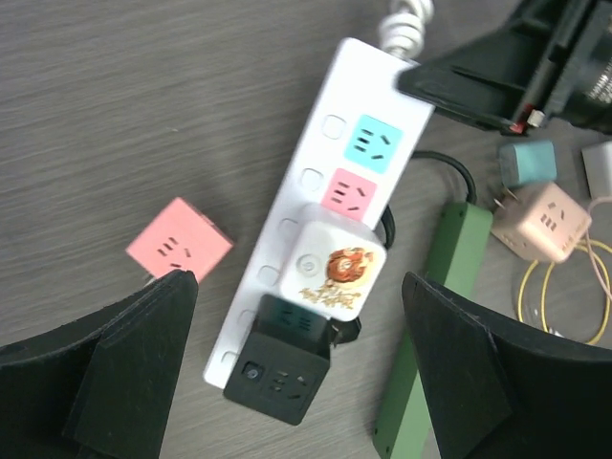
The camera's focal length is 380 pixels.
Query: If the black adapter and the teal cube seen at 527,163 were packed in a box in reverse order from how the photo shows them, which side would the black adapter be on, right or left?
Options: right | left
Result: right
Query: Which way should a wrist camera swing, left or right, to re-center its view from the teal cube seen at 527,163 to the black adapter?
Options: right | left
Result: left
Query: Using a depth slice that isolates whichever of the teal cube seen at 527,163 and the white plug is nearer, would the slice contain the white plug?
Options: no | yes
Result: yes
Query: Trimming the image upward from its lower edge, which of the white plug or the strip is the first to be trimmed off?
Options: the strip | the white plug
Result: the white plug
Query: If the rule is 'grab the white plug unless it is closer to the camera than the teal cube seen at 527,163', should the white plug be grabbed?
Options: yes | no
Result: no
